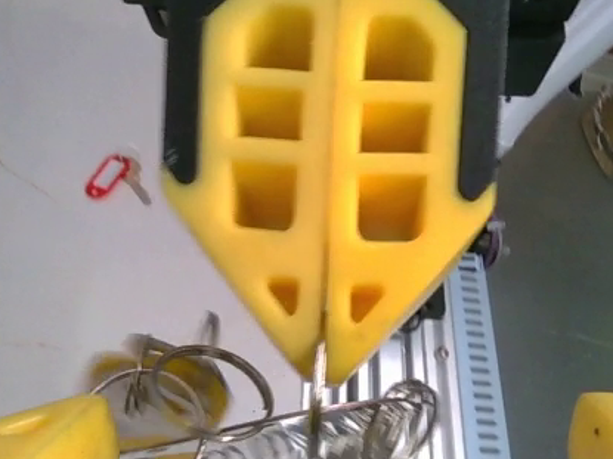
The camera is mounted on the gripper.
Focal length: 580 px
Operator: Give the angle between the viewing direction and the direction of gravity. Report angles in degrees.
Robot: 33
